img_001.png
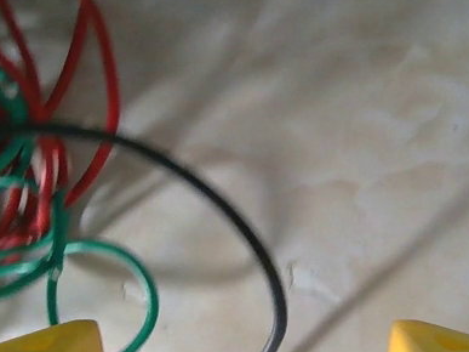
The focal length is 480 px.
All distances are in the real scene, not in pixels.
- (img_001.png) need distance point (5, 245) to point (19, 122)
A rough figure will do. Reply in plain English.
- A straight line from point (5, 245) to point (19, 122) would be 4 cm long.
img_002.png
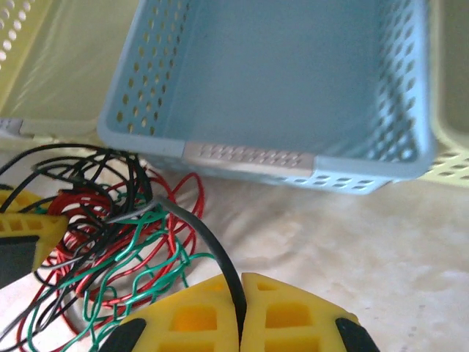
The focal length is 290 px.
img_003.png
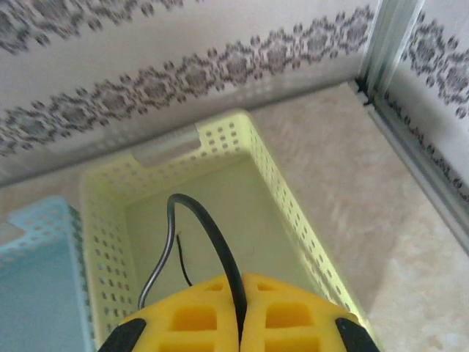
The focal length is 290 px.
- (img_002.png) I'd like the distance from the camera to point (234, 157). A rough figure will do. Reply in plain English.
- Point (234, 157) has a depth from the camera of 17 cm.
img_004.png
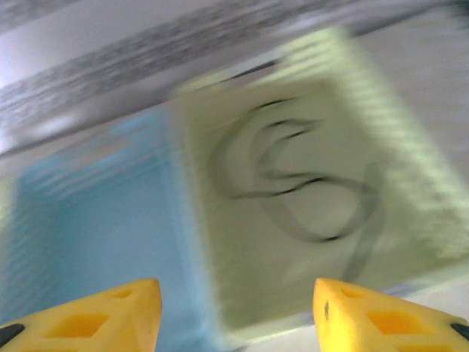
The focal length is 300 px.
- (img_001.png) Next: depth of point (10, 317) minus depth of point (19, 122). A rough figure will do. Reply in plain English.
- The depth of point (10, 317) exceeds that of point (19, 122) by 3 cm.
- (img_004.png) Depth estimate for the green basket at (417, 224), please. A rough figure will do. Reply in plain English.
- The green basket at (417, 224) is at a depth of 28 cm.
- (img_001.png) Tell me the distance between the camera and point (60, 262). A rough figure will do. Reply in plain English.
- The depth of point (60, 262) is 14 cm.
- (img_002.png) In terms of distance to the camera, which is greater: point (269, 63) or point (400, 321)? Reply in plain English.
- Looking at point (269, 63) and point (400, 321), the one further back is point (269, 63).
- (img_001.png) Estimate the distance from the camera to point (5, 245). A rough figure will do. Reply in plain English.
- Point (5, 245) appears at a camera distance of 14 cm.
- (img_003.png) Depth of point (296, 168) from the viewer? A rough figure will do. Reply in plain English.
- The camera sees point (296, 168) at a depth of 39 cm.
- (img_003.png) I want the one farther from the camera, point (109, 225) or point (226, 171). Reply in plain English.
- Of the two, point (109, 225) and point (226, 171), the farther is point (226, 171).
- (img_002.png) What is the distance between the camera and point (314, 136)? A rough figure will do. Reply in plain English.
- Point (314, 136) lies at roughly 26 cm from the camera.
